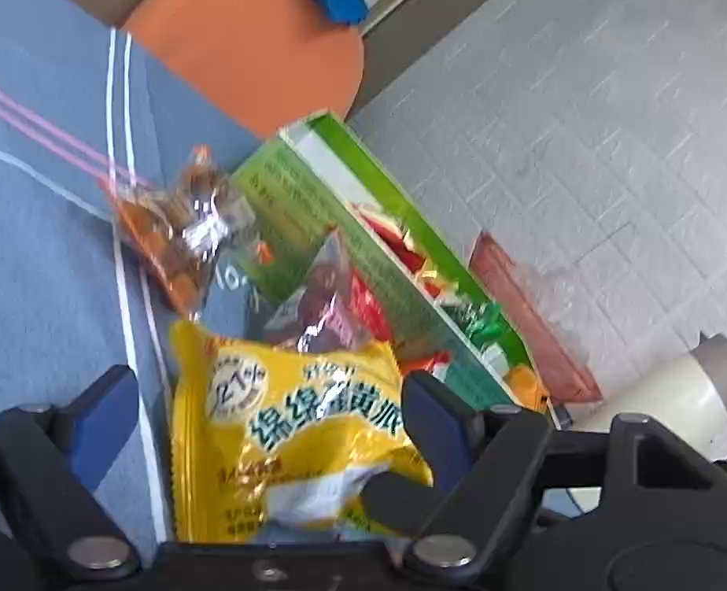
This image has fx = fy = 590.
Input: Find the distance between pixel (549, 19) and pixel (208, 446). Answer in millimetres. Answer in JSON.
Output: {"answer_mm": 1087}
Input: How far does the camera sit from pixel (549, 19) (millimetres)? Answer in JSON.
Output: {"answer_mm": 995}
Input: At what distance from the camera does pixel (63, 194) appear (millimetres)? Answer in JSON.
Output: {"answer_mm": 211}
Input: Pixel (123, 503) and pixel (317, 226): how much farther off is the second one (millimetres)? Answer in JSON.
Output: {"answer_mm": 143}
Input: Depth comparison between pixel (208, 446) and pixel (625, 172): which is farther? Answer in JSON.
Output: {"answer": "pixel (625, 172)"}
